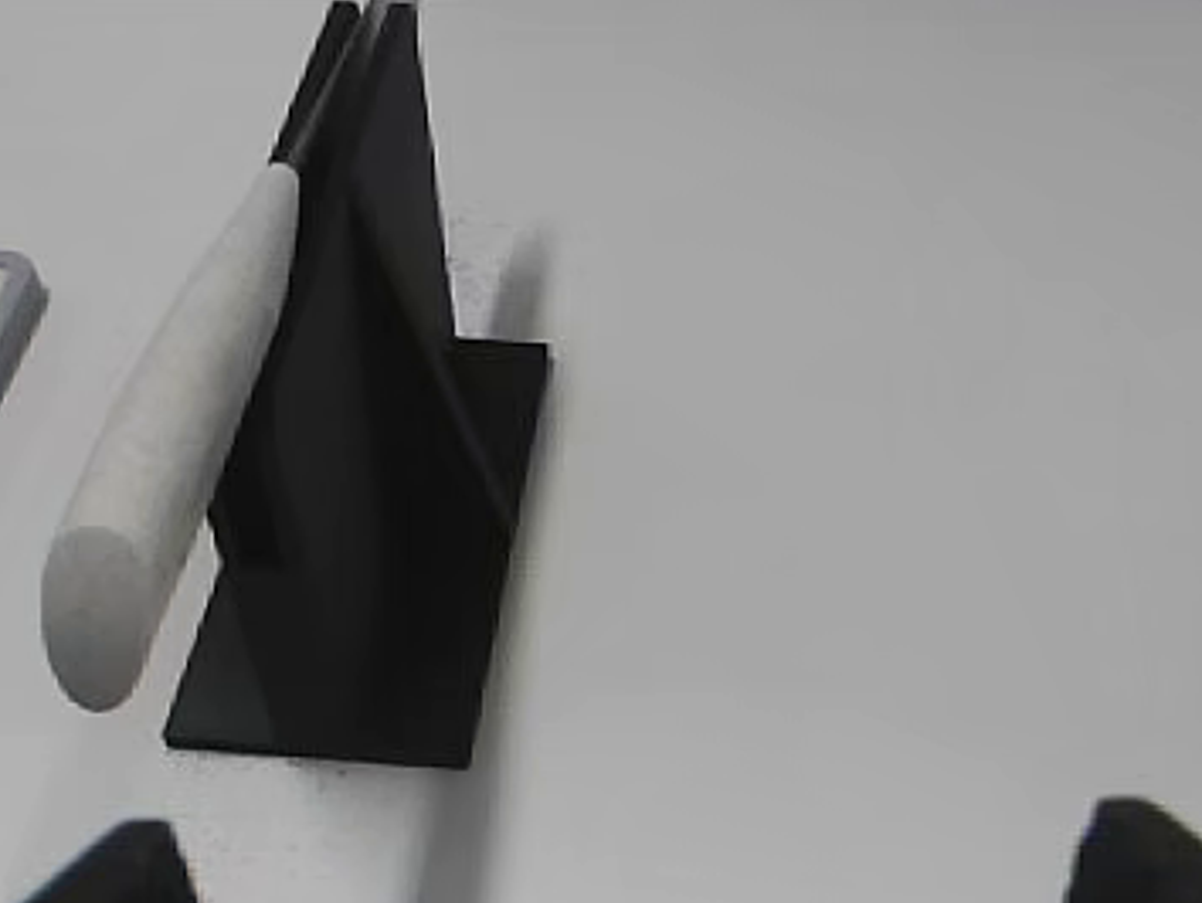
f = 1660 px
Give your best guess for how wide the handle is. In inches, please. Number only.
0.8
